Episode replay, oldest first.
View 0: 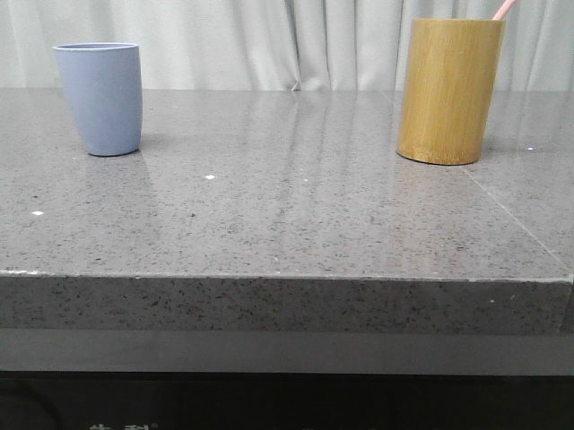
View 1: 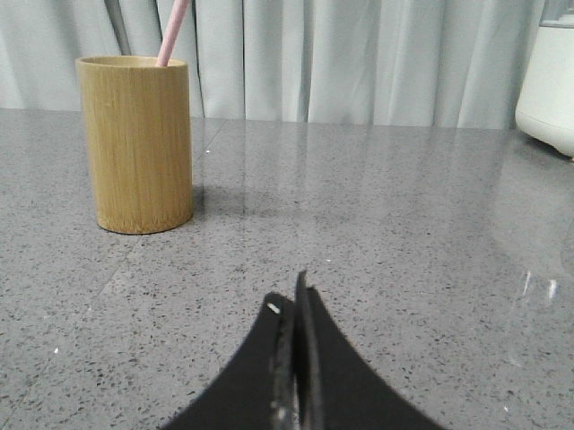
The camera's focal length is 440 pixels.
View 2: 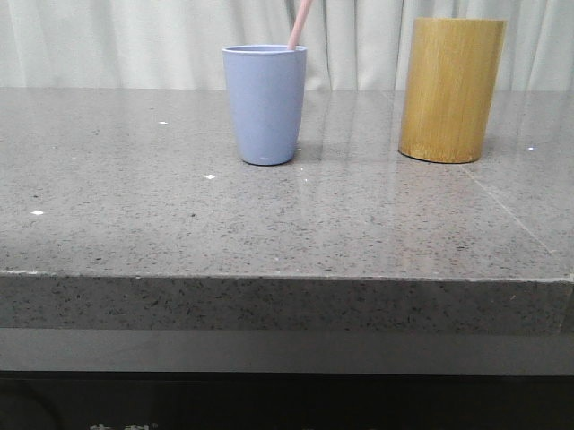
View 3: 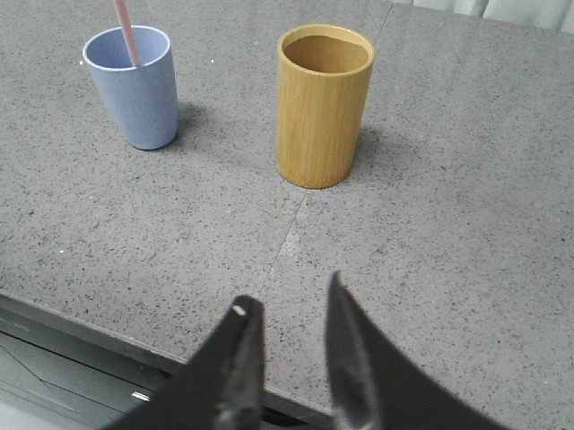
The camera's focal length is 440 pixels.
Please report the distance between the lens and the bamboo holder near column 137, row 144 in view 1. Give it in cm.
about 32.9 centimetres
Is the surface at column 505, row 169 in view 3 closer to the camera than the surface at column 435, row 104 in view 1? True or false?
true
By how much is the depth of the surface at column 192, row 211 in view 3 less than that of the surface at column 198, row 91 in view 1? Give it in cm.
33.3 centimetres
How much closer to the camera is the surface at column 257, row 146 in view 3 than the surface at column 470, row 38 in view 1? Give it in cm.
21.7 centimetres
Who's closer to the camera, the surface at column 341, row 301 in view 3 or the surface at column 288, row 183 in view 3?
the surface at column 341, row 301 in view 3
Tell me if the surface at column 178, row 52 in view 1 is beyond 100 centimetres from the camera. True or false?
false
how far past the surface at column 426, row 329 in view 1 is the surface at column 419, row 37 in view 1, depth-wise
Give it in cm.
about 44.1 centimetres
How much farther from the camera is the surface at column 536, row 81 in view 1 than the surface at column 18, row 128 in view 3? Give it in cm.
13.6 centimetres
